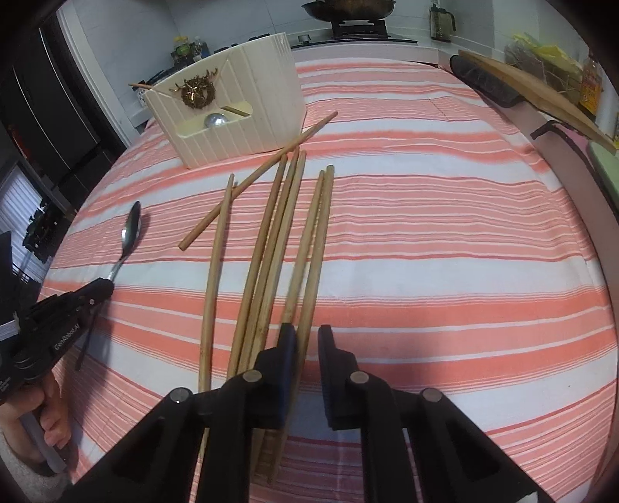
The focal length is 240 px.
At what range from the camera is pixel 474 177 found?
0.158 meters

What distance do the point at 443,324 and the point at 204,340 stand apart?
14.2cm

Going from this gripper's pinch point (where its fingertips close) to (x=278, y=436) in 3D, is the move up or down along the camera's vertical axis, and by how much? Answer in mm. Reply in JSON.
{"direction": "down", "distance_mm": 52}

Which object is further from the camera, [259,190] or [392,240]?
[259,190]

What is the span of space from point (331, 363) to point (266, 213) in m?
0.127

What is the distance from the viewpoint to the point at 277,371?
0.275 ft

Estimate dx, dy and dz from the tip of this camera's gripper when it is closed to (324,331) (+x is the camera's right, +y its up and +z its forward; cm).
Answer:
(0.8, 0.5, -1.7)

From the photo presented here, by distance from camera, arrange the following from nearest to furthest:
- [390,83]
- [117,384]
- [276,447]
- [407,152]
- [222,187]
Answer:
1. [276,447]
2. [117,384]
3. [407,152]
4. [222,187]
5. [390,83]

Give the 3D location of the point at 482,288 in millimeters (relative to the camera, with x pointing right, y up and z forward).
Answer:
(108, -12, 116)

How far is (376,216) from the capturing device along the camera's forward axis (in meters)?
0.160

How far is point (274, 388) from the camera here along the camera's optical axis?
76 millimetres

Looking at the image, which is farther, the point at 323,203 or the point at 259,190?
the point at 259,190

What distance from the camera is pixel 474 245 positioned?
0.130 metres

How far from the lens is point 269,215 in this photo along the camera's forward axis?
17.7 centimetres

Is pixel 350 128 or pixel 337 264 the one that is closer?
pixel 337 264

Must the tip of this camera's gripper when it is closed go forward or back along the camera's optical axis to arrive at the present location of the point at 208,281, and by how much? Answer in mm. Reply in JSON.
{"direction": "forward", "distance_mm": 25}

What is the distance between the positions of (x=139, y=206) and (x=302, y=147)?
19.4 cm

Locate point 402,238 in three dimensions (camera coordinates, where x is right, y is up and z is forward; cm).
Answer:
(6.4, 1.9, 14.7)

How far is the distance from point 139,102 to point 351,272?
102.3cm

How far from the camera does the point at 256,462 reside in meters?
0.095

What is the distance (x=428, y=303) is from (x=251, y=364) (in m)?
0.105

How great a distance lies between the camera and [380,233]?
0.499 feet

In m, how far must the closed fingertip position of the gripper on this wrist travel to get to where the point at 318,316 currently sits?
0.012

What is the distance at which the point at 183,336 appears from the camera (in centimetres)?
14.3

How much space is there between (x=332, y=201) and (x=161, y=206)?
19.8cm

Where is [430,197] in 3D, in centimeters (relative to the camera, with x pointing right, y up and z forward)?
(9.5, 5.3, 15.8)

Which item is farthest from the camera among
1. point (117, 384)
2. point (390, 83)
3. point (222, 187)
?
point (390, 83)
